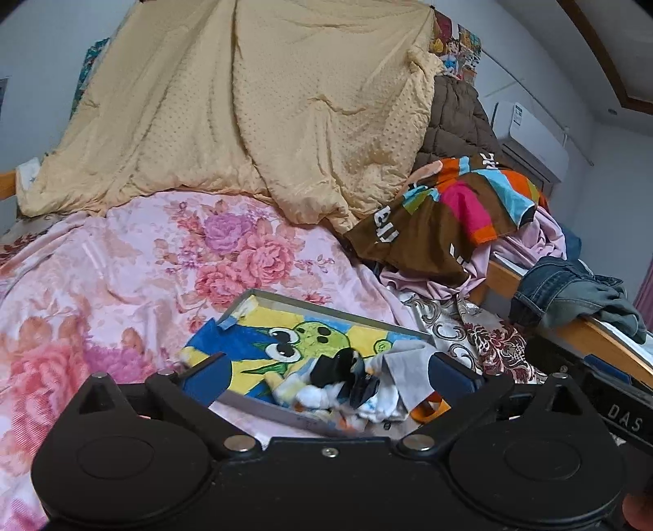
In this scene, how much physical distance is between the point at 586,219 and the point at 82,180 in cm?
330.2

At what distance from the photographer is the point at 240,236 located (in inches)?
26.21

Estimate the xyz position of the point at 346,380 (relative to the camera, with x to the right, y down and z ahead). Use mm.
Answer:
(17, 105, 315)

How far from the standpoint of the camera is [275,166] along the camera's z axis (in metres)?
0.769

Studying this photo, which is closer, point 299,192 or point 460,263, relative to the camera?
point 460,263

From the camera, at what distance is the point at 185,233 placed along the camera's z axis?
0.603m

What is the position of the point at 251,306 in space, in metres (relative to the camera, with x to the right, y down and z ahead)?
(-0.139, 0.042, 0.527)

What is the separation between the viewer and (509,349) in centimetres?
44.4

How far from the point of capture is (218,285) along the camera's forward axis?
0.576m

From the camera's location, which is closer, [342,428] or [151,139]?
[342,428]

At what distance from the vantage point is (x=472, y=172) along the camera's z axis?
0.681 m

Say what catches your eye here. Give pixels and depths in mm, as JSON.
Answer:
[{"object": "tan quilt", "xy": [265, 102], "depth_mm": 826}, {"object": "yellow-and-blue cartoon frog towel", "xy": [285, 347], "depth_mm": 464}, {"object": "shallow grey tray", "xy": [320, 311], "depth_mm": 543}, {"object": "multicoloured garment", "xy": [460, 208], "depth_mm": 634}, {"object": "pale grey cloth", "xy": [407, 364], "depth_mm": 323}, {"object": "pink floral bedspread", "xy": [122, 262], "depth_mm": 470}]

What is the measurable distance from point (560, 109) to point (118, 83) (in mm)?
2656

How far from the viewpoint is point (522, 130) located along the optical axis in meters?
1.277

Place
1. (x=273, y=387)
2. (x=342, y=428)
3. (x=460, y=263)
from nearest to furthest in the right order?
(x=342, y=428) → (x=273, y=387) → (x=460, y=263)

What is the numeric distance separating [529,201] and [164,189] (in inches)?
34.48

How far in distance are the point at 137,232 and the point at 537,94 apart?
90.28 inches

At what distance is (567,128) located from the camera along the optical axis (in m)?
1.621
